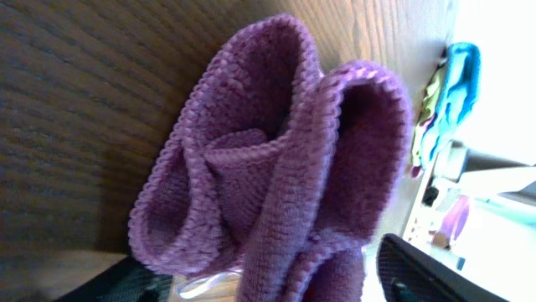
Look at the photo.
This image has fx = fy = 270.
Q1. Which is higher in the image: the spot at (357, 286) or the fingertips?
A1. the fingertips

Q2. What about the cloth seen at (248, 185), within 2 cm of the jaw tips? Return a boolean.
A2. false

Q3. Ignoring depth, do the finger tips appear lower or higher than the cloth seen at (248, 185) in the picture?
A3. lower

